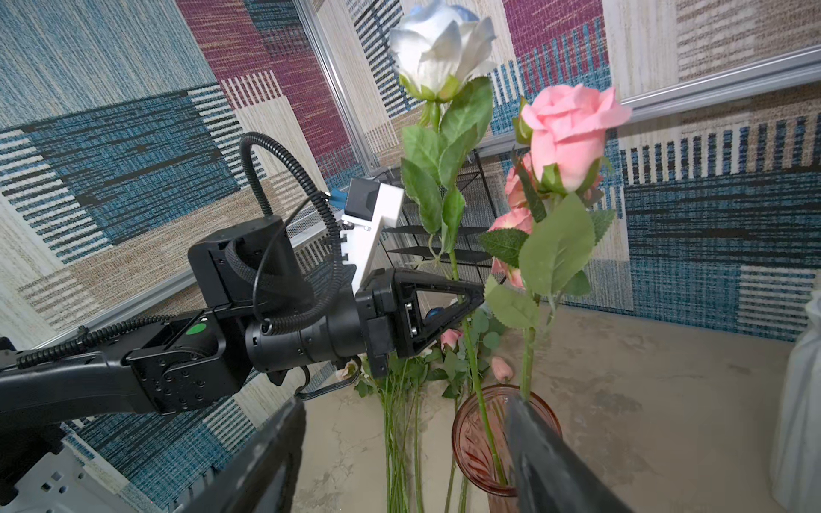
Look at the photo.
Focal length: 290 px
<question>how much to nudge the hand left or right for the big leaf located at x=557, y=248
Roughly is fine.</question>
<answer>right 109 millimeters</answer>
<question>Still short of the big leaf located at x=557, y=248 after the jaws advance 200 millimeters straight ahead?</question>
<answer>no</answer>
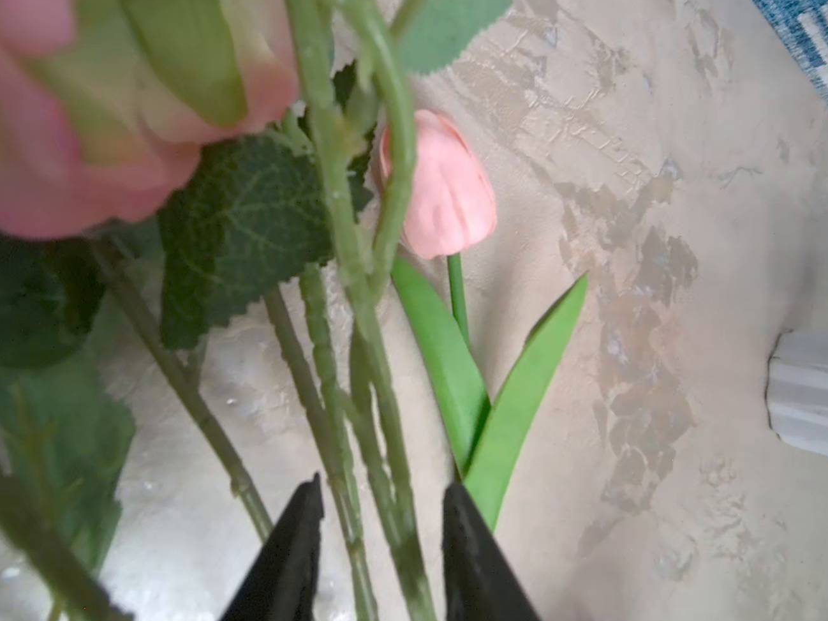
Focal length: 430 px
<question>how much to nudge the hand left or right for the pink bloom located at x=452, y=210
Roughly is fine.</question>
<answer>right 19 millimeters</answer>
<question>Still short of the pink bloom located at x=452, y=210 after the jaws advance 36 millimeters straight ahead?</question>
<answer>yes</answer>
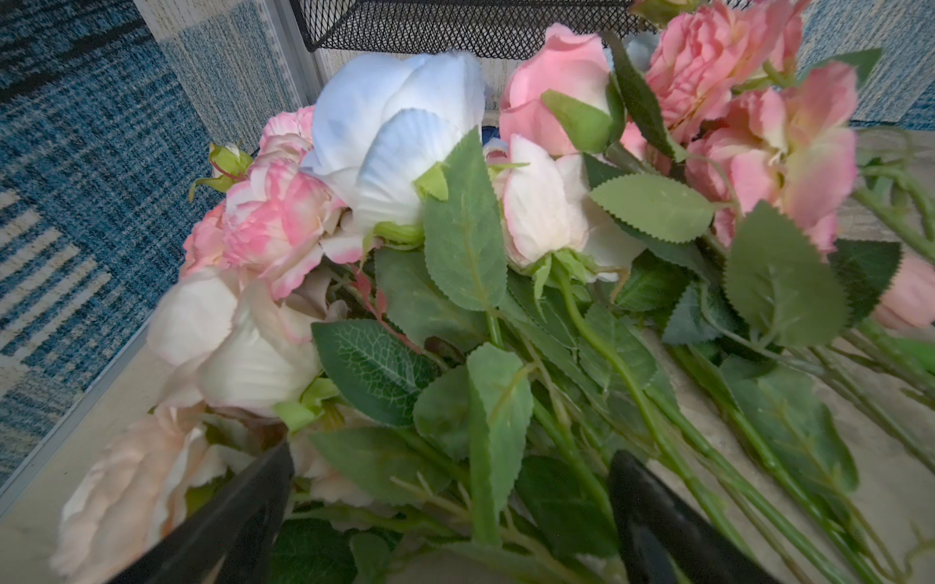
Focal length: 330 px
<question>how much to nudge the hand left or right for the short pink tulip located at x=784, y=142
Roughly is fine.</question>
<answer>right 129 millimeters</answer>
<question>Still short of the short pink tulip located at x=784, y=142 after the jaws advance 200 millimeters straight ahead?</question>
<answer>no</answer>
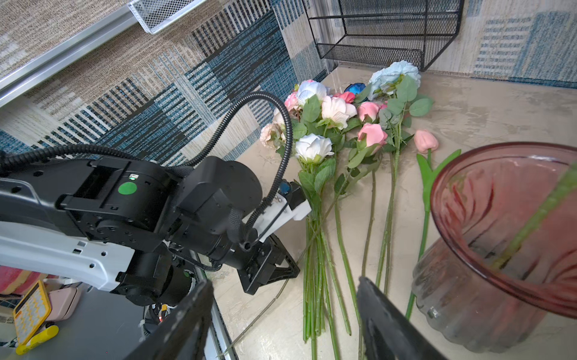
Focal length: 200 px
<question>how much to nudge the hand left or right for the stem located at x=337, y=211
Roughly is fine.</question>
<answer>right 101 millimeters</answer>
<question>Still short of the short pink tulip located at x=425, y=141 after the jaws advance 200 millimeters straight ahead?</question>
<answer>yes</answer>
